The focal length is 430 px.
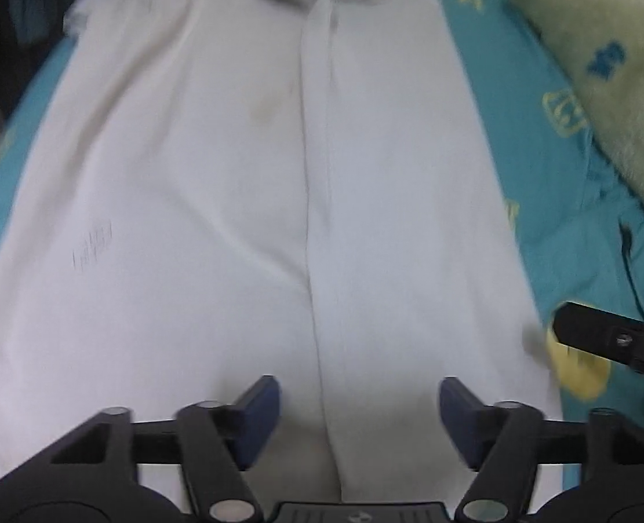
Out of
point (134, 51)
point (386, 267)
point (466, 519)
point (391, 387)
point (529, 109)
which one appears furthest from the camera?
point (529, 109)

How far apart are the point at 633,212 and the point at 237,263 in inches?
16.16

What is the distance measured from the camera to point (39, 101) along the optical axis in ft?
1.01

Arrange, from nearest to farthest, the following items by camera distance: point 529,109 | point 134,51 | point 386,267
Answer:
point 386,267
point 134,51
point 529,109

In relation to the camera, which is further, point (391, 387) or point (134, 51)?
point (134, 51)

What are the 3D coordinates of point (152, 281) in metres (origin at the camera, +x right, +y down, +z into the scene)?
(-0.099, 0.011, 0.238)

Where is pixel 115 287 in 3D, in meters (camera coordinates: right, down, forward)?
(-0.122, 0.014, 0.235)

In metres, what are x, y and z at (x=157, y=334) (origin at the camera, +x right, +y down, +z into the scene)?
(-0.091, 0.039, 0.225)

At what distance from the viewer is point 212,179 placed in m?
0.27

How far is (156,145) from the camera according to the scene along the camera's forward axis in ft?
0.91

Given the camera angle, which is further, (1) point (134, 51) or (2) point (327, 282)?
(1) point (134, 51)

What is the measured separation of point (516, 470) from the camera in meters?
0.07

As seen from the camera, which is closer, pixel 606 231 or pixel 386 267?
pixel 386 267

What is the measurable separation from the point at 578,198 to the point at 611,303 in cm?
10.2

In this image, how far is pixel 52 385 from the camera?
0.670 ft

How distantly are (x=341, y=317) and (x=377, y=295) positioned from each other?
1.01 inches

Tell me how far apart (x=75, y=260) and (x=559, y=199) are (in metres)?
0.37

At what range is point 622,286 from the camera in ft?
1.06

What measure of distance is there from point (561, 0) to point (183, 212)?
0.48m

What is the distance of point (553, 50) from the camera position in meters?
0.43

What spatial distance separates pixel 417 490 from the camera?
20.2 centimetres

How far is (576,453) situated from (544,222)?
27.6 cm

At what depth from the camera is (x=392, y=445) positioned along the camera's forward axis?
211 millimetres
